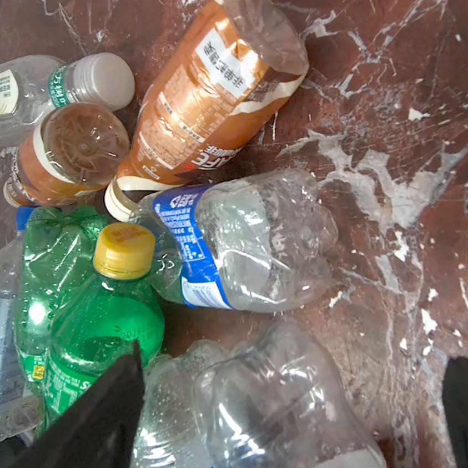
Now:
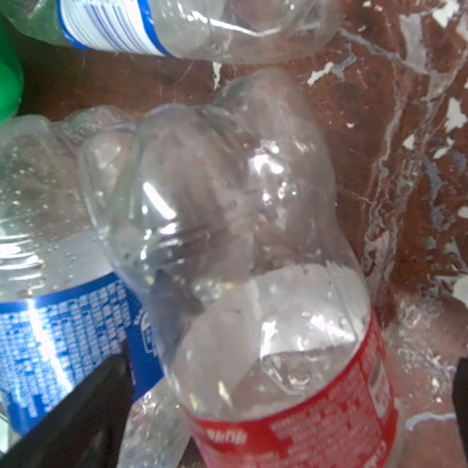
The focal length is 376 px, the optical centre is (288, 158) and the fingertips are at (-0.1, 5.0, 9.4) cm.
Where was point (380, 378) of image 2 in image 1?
out of view
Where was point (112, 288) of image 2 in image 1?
out of view
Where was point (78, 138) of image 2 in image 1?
[192, 369]
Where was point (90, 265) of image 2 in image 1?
[201, 460]
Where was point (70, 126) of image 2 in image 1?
[188, 361]
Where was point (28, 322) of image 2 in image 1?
out of view
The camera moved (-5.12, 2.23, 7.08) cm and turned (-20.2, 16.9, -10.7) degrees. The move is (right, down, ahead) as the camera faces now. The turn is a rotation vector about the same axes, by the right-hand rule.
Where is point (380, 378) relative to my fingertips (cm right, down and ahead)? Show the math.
Match in image 1: out of view, so can't triangulate
Estimated depth: about 10.0 cm
Right of the camera: about 2.5 cm
Down from the camera: about 5.5 cm
Offset = (right, down, depth) - fingertips = (2.5, 5.5, 10.0) - (-0.1, 5.0, 9.4) = (2.6, 0.5, 0.6) cm
Is that point where the fingertips would close? maybe
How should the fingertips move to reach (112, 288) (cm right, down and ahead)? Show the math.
Match in image 1: out of view, so can't triangulate
Estimated depth: about 11.3 cm
Right of the camera: about -5.3 cm
Down from the camera: about 3.6 cm
Offset = (right, down, depth) - fingertips = (-5.3, 3.6, 11.3) - (-0.1, 5.0, 9.4) = (-5.2, -1.4, 1.9) cm
Is that point where the fingertips would close? no
